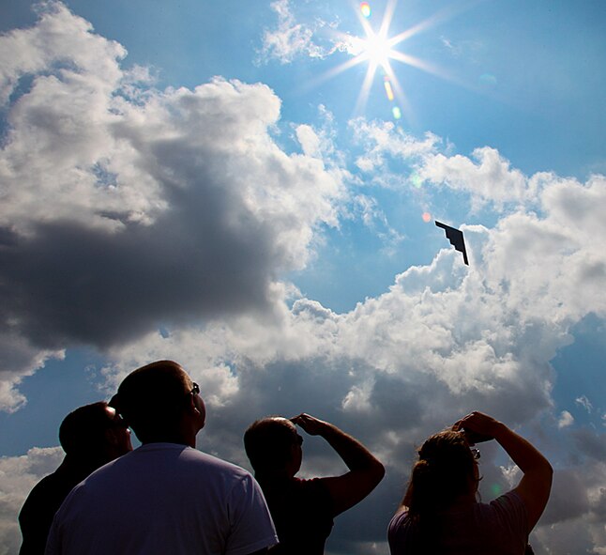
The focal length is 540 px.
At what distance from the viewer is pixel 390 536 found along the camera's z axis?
388 cm

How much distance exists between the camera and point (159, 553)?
8.34 feet

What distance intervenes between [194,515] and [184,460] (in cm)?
28

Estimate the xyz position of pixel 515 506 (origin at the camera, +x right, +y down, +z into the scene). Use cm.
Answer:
(138, 149, 352)

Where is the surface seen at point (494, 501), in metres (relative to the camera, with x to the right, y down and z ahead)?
(1.27, 1.49, 3.59)

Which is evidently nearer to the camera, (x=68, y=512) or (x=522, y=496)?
(x=68, y=512)

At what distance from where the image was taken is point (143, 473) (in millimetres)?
2725

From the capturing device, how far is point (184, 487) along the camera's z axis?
2648 millimetres

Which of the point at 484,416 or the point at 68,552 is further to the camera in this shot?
the point at 484,416

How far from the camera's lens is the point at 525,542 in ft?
11.6

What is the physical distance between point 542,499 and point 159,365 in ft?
8.73

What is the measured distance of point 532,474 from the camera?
372cm

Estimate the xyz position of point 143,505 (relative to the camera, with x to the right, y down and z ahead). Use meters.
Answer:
(-0.78, 1.10, 2.62)

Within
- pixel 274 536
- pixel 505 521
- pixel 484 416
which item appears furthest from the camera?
pixel 484 416

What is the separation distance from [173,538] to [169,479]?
0.88ft

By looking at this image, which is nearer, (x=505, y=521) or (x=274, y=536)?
(x=274, y=536)

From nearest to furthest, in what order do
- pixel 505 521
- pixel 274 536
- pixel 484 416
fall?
pixel 274 536 < pixel 505 521 < pixel 484 416

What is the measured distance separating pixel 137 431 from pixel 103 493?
0.35 metres

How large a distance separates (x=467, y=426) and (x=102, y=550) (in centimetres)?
269

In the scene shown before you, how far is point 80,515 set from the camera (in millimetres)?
2717

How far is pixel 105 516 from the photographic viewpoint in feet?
8.70

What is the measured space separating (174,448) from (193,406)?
0.30m

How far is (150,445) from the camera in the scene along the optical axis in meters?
2.86
